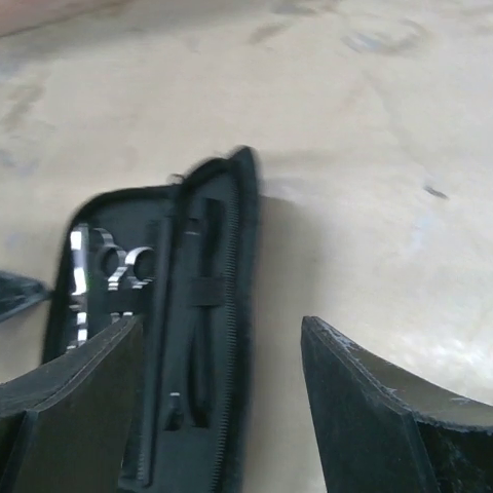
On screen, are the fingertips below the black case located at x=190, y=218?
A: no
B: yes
B
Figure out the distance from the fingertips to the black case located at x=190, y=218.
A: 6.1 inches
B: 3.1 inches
A
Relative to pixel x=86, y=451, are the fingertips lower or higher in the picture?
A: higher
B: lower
A
